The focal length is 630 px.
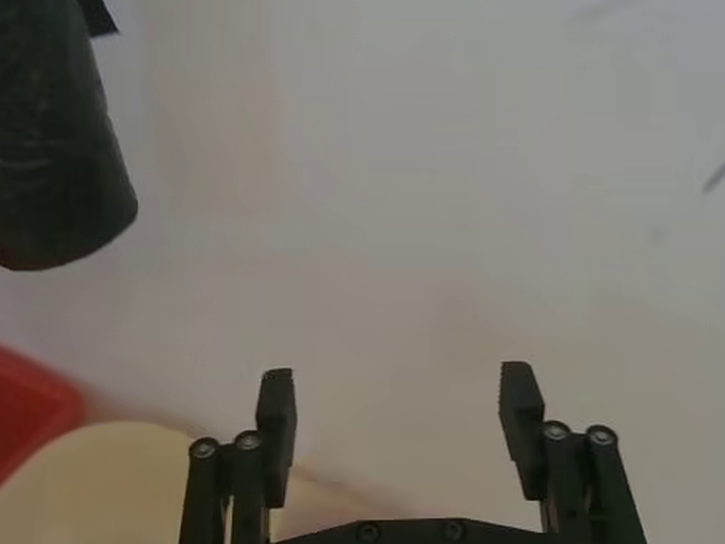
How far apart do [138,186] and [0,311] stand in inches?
5.14

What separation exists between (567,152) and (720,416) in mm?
131

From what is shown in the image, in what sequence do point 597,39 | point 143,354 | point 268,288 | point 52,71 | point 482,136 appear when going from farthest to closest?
point 143,354 → point 268,288 → point 482,136 → point 597,39 → point 52,71

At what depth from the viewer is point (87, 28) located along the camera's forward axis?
161 mm

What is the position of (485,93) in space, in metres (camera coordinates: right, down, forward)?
(0.047, -0.068, 0.238)

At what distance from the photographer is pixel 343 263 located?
28.4 cm

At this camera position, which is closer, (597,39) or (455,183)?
(597,39)

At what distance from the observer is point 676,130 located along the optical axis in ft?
0.74

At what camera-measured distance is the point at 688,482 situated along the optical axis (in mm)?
283

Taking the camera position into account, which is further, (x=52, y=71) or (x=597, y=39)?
(x=597, y=39)

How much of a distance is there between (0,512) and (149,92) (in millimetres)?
202

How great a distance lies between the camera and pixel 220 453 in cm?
14.5

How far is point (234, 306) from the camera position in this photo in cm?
30.6

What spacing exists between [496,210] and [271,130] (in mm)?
100

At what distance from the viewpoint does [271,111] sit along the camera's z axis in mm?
260

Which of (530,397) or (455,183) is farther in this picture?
(455,183)

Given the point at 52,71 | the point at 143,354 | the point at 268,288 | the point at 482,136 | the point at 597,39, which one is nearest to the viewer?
the point at 52,71

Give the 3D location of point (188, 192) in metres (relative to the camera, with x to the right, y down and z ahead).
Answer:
(-0.080, -0.036, 0.287)

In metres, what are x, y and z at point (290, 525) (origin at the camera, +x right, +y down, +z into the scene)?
(-0.035, 0.124, 0.311)

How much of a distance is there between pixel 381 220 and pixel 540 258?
68 millimetres

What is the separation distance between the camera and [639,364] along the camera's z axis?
0.875 feet

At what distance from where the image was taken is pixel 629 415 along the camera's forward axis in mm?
276

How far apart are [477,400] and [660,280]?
9.6cm
